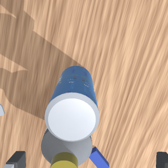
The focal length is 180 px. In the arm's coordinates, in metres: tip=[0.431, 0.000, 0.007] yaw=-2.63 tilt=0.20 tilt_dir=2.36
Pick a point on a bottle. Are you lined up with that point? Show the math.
Bottle: at (65, 151)
Going straight down, the gripper lands at: (89, 132)
Gap right in the picture: about -0.026 m
Gap up in the picture: about -0.034 m
Picture right, in the arm's axes = (cos(yaw), sin(yaw)) = (cos(-2.63), sin(-2.63)) = (-0.872, -0.490)
Picture up, in the arm's axes = (-sin(yaw), cos(yaw)) = (0.490, -0.872)
Move = gap right * picture right + gap up * picture up = -0.026 * (-0.872, -0.490) + (-0.034) * (0.490, -0.872) = (0.006, 0.042) m
Target = tip + move = (0.431, 0.000) + (0.006, 0.042) = (0.437, 0.042) m
Length of the move = sqrt(0.006^2 + 0.042^2) = 0.042 m
Lined up (within 0.02 m)? 0.042 >= 0.02, so no
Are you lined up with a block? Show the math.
Block: at (98, 158)
Going straight down, the gripper lands at: (89, 132)
Gap right in the picture: about 0.022 m
Gap up in the picture: about -0.134 m
Picture right, in the arm's axes = (cos(yaw), sin(yaw)) = (cos(-2.63), sin(-2.63)) = (-0.872, -0.490)
Picture up, in the arm's axes = (-sin(yaw), cos(yaw)) = (0.490, -0.872)
Move = gap right * picture right + gap up * picture up = 0.022 * (-0.872, -0.490) + (-0.134) * (0.490, -0.872) = (-0.085, 0.106) m
Target = tip + move = (0.431, 0.000) + (-0.085, 0.106) = (0.346, 0.106) m
Length of the move = sqrt((-0.085)^2 + 0.106^2) = 0.136 m
Lined up (within 0.02 m)? 0.136 >= 0.02, so no
